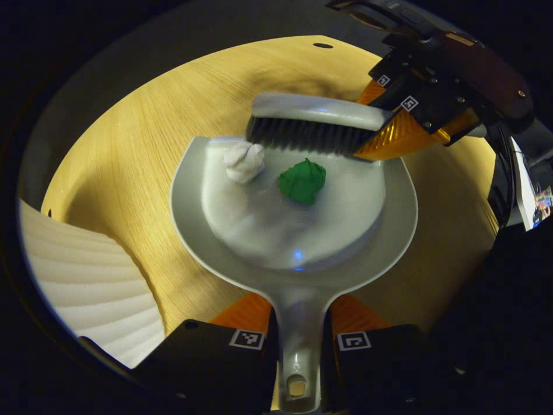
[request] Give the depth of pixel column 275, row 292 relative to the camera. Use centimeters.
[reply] 11.0 centimeters
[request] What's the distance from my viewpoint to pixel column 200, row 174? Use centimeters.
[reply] 17.3 centimeters
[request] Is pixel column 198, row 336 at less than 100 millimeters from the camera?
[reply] Yes
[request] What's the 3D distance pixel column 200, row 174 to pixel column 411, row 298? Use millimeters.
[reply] 313 millimeters
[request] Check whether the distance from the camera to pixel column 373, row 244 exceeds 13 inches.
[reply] No
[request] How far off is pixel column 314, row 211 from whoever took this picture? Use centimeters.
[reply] 17.1 centimeters
